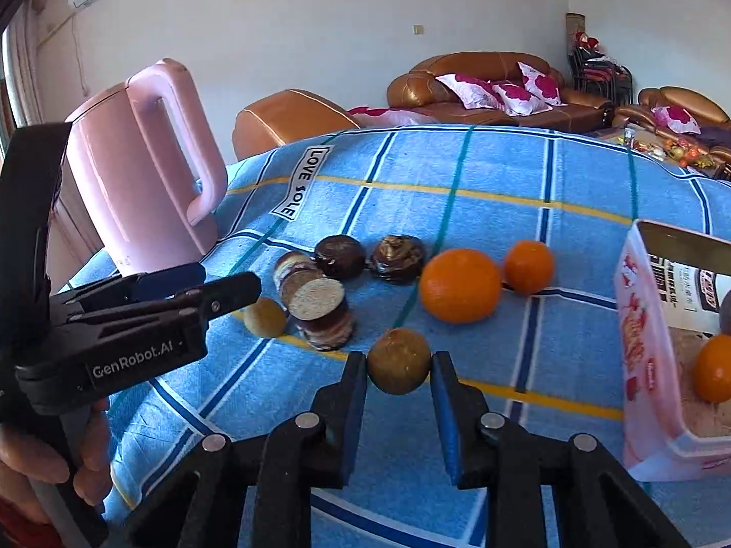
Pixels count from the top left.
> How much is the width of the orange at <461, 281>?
Approximately 45 millimetres
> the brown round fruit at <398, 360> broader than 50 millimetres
No
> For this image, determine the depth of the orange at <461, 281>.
Approximately 164 millimetres
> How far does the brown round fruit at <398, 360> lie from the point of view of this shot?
Approximately 110 millimetres
